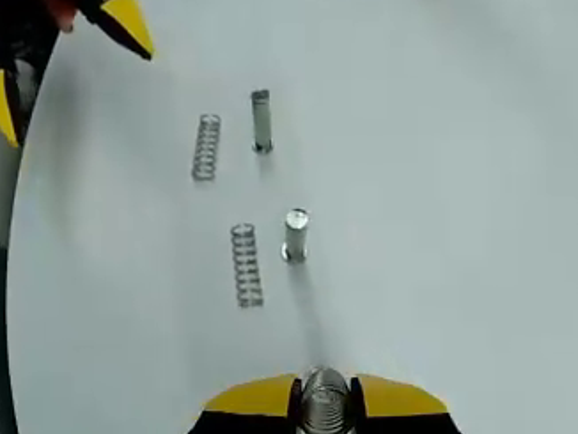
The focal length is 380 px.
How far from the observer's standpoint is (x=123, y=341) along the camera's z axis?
0.219 meters

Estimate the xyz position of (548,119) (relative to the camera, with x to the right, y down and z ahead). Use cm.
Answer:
(26.3, -10.1, 30.7)

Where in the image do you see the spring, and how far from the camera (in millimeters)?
(327,401), 114 millimeters

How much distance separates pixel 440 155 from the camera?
0.923ft

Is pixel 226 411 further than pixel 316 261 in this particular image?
No

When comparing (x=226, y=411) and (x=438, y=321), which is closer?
(x=226, y=411)

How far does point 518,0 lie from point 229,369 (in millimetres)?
571

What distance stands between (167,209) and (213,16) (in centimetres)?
22.3

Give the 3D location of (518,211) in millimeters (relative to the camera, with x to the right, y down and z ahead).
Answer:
(184, -4, 262)

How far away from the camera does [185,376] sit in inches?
8.34

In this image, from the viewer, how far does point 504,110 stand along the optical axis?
0.307 meters

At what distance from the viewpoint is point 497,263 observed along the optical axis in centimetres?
24.5

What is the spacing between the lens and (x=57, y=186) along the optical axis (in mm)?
265

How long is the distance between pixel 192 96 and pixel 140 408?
0.243 m

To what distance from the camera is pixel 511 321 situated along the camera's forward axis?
0.226m

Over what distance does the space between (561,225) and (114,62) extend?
43.9 cm

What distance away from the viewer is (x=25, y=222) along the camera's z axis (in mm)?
252

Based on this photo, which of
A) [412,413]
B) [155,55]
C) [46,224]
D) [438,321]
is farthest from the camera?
[155,55]
